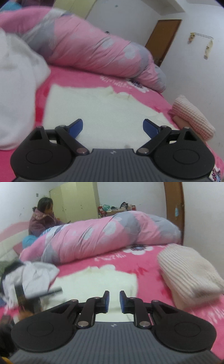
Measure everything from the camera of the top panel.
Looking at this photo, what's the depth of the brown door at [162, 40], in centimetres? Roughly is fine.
184 cm from the camera.
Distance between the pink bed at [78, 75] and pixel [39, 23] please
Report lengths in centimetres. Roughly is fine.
It comes to 30 cm.
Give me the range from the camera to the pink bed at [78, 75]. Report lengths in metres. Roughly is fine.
Around 0.42 m.
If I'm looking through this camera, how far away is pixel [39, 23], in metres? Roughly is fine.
I'd say 0.26 m.
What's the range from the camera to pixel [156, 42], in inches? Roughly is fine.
It's roughly 79 in from the lens.
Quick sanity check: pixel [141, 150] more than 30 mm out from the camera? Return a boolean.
True
